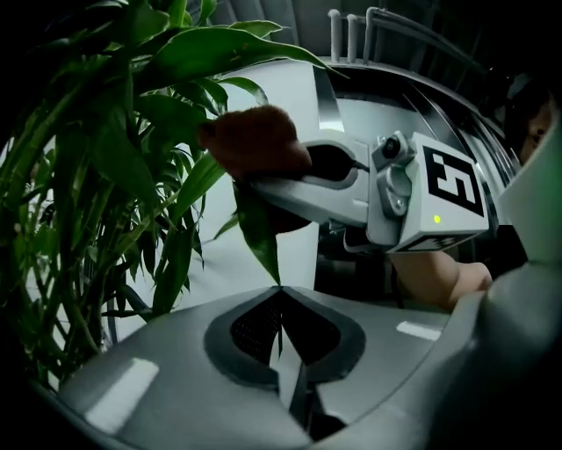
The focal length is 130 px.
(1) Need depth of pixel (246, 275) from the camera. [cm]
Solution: 33.4 centimetres
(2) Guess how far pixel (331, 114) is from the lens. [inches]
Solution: 15.1 inches
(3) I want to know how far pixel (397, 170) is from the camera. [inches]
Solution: 3.7 inches
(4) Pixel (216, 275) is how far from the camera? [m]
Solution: 0.349 metres
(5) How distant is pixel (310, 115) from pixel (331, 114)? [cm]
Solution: 9.2 centimetres
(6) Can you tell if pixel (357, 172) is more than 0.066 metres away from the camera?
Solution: yes
